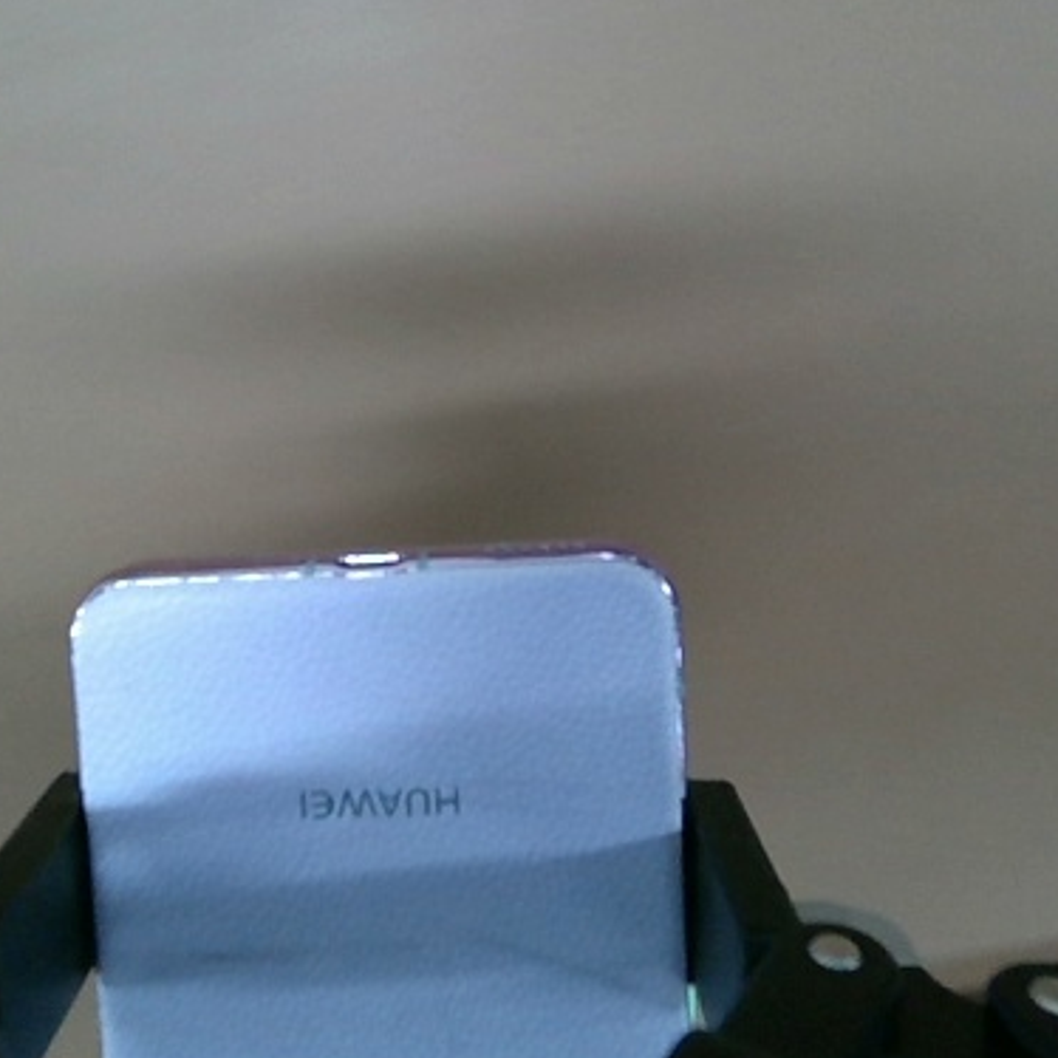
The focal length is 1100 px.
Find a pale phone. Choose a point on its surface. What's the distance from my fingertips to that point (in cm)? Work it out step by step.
Where the fingertips would meet: at (395, 814), depth ≈ 16.4 cm
Pale phone: at (383, 776), depth ≈ 12.9 cm
Forward = object depth - fingertip depth = 12.9 - 16.4 = -3.5 cm
Right of the fingertips ≈ 0.1 cm
Down from the fingertips ≈ -1.8 cm
Total distance = √(forward² + right² + down²) = √((-3.5)² + 0.1² + (-1.8)²) = 3.9 cm
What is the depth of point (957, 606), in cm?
36.0
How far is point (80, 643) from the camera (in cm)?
13.0
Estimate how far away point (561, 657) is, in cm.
12.8
